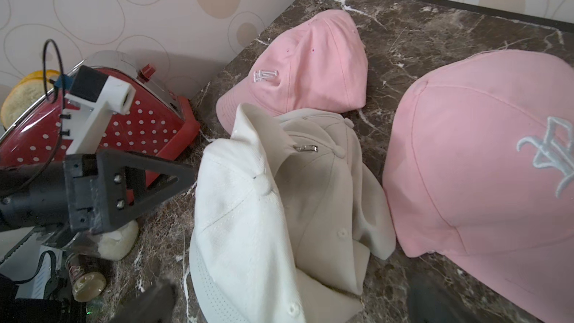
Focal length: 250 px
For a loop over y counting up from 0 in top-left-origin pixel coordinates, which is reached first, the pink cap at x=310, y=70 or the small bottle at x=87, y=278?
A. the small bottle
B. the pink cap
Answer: B.
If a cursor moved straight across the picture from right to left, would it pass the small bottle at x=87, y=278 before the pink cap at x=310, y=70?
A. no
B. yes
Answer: A.
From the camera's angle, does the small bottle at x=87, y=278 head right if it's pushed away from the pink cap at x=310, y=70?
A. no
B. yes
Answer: A.
